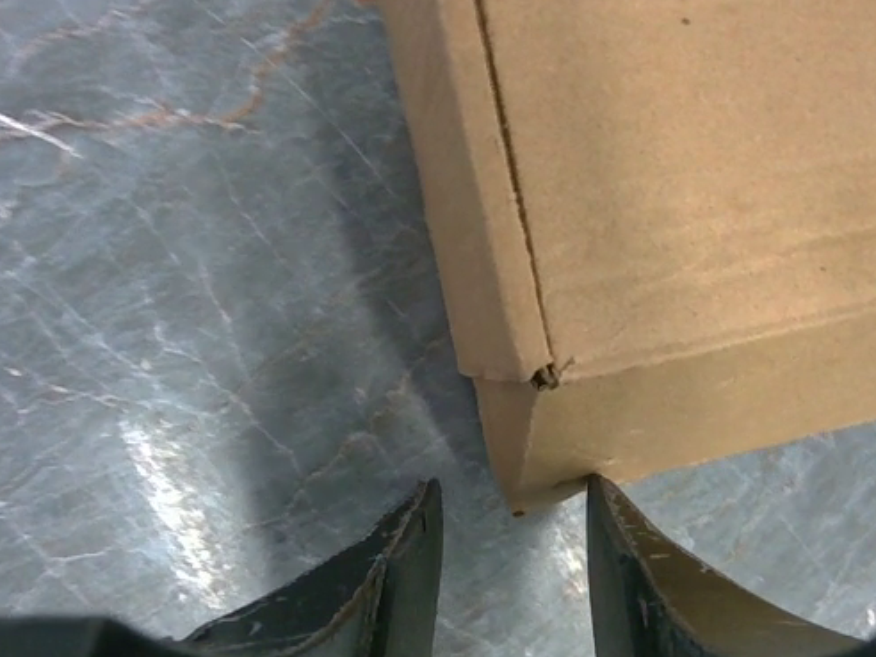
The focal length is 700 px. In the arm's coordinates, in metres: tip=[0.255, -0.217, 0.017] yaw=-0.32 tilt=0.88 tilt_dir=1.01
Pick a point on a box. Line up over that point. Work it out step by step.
Box: pixel (778, 177)
Going straight down, the gripper lands at: (511, 500)
Error right in the picture ≈ 0.035 m
Error up in the picture ≈ 0.058 m
Picture right, in the arm's axes = (cos(yaw), sin(yaw)) = (cos(-0.32), sin(-0.32)) = (0.949, -0.315)
Picture up, in the arm's axes = (-sin(yaw), cos(yaw)) = (0.315, 0.949)
Move = error right · picture right + error up · picture up = 0.035 · (0.949, -0.315) + 0.058 · (0.315, 0.949) = (0.051, 0.044) m
Target = tip + move = (0.255, -0.217) + (0.051, 0.044) = (0.306, -0.173) m
Length of the move = √(0.051² + 0.044²) = 0.067 m
Lined up before moving (within 0.02 m)? 0.067 ≥ 0.02, so no
